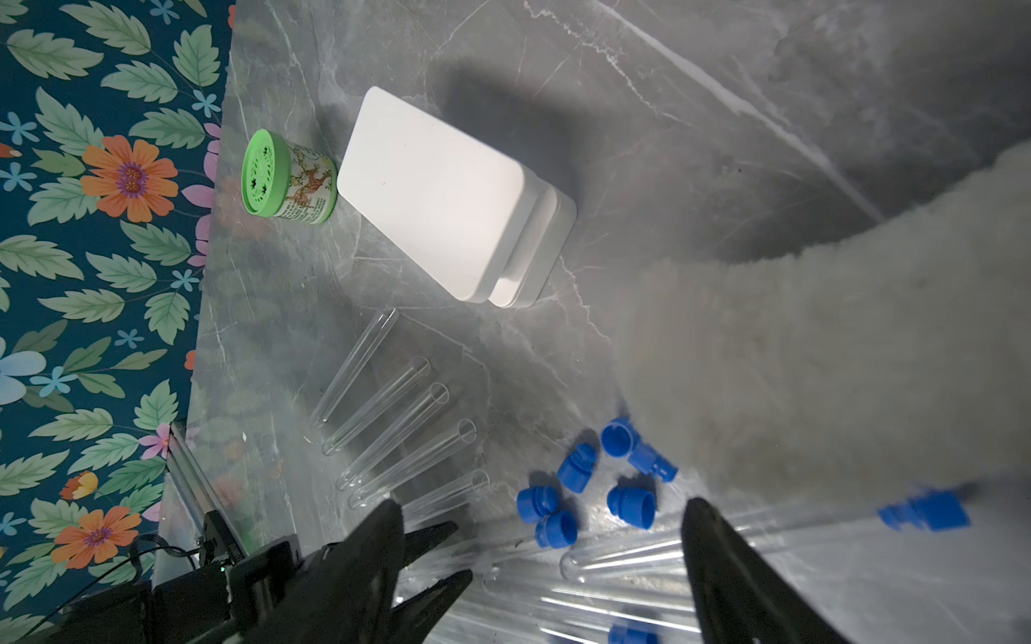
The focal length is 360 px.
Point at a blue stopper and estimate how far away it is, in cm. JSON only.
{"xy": [538, 499], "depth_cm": 19.5}
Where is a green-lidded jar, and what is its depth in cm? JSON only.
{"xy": [288, 175], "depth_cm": 29.7}
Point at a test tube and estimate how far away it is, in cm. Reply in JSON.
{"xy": [459, 434], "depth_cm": 24.2}
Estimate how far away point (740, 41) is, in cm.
16.0
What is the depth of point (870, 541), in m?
0.13
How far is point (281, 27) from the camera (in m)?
0.41
